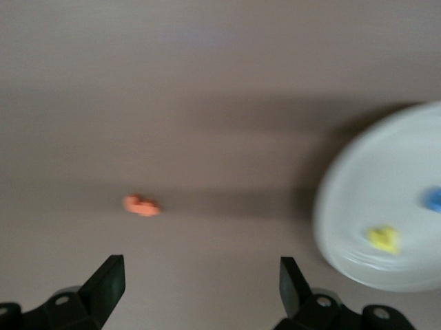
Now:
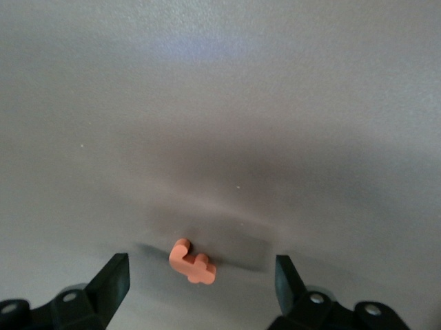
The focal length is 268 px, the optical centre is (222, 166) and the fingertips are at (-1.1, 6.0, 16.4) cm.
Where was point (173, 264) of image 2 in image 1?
[126, 208]
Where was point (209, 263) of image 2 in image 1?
[155, 203]
